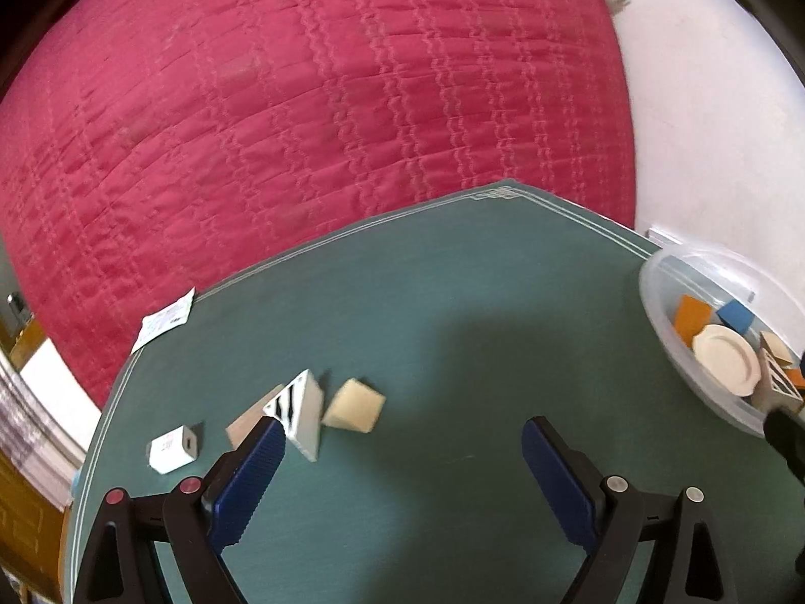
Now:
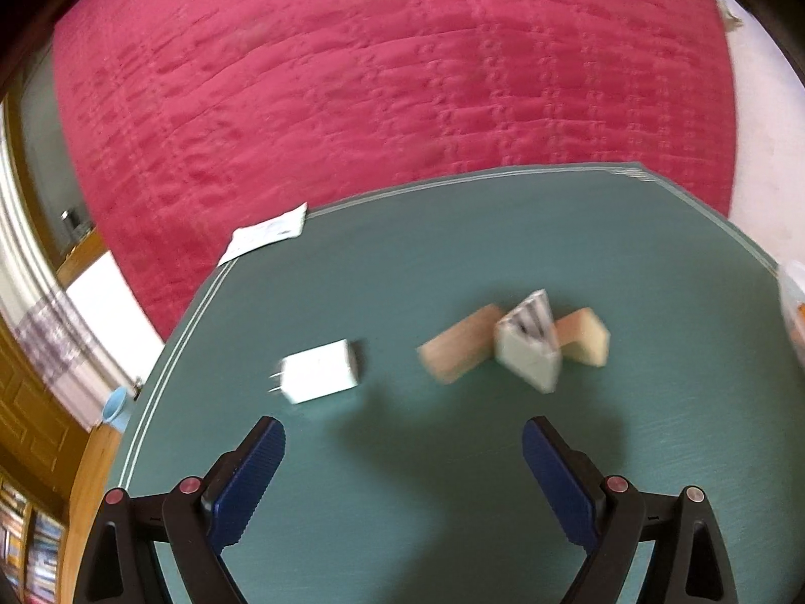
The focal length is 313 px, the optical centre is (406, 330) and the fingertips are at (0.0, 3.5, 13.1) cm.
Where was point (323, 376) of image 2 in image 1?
[173, 454]
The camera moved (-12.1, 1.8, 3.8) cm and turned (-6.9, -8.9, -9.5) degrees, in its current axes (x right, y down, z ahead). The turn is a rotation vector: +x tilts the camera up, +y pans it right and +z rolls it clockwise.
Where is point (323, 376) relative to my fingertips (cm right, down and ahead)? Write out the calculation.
Match in image 1: (173, 454)
Lens distortion: too large to triangulate
Depth by eye: about 18.7 cm
Right of the camera: about -5.1 cm
Down from the camera: about 2.8 cm
From the fingertips = (right, down, depth) - fingertips = (-5.1, 2.8, 18.7) - (0.0, 3.5, 13.1) = (-5.1, -0.7, 5.6) cm
Between the fingers? no
